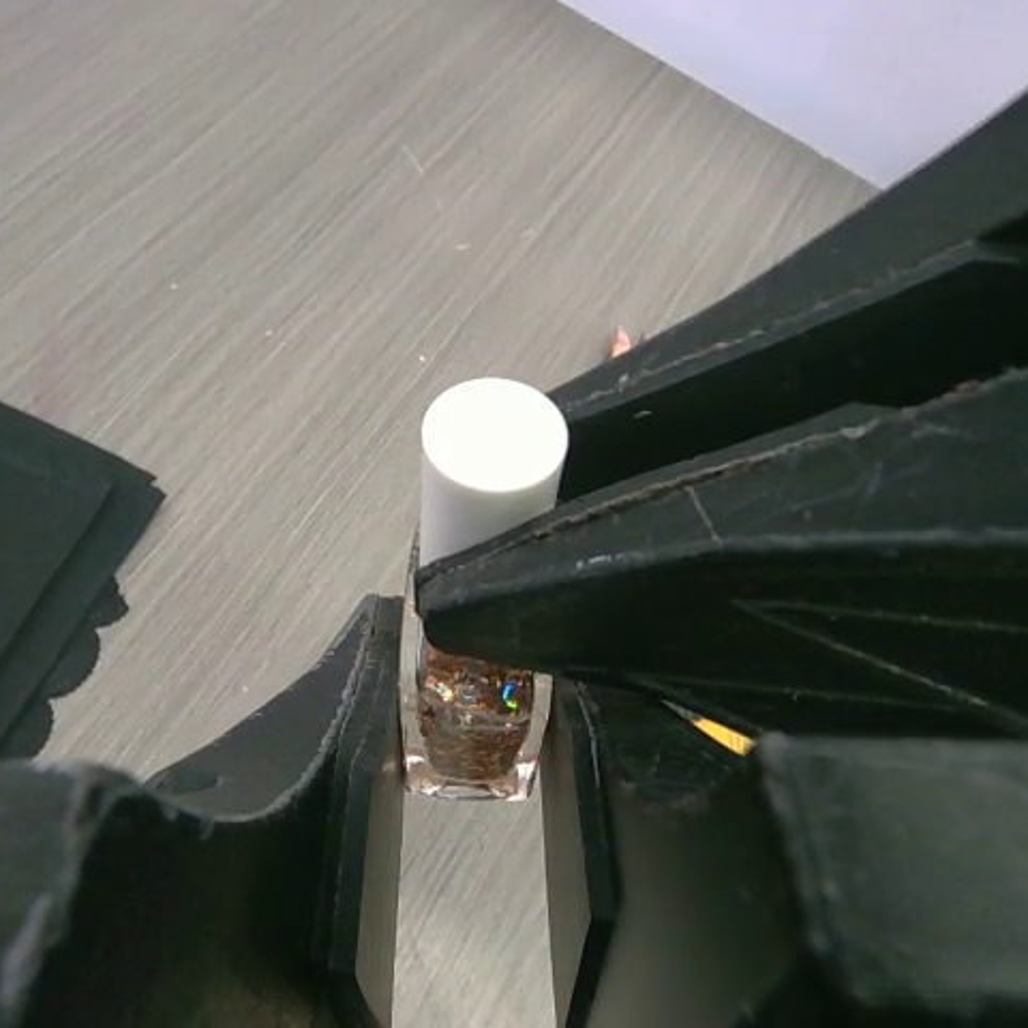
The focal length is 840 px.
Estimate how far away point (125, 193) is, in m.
0.515
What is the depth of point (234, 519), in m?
0.439
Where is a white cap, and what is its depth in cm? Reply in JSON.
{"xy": [495, 437], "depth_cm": 8.8}
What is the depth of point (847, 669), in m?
0.076
